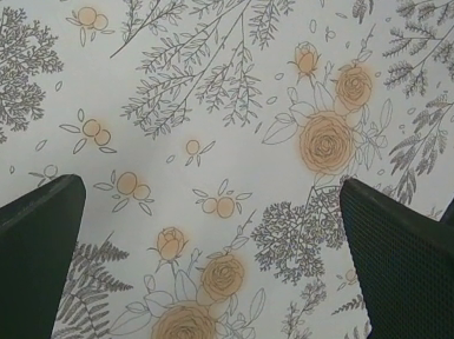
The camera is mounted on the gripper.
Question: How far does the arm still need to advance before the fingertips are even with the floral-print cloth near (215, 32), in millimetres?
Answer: 137

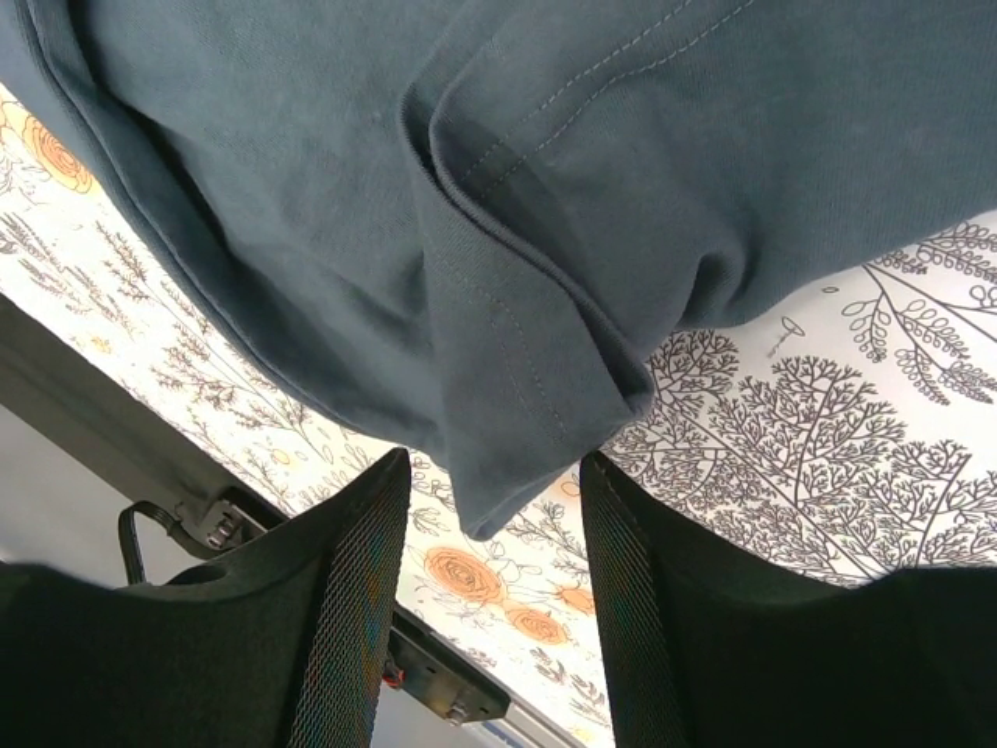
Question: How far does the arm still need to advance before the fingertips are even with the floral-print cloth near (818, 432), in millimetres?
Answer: 9

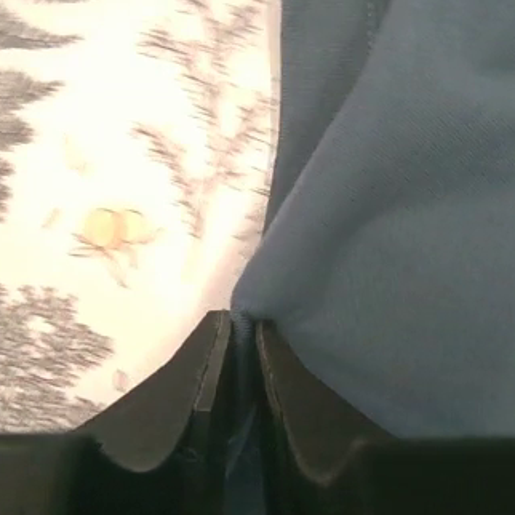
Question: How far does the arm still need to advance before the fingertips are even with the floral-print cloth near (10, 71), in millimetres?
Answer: 61

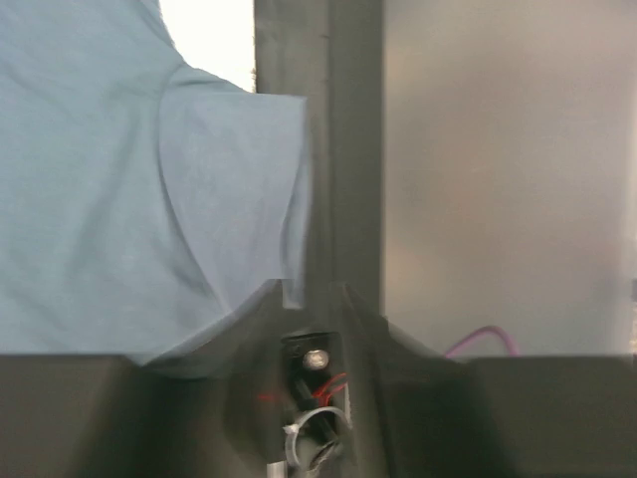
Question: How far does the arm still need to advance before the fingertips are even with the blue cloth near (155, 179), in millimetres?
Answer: 159

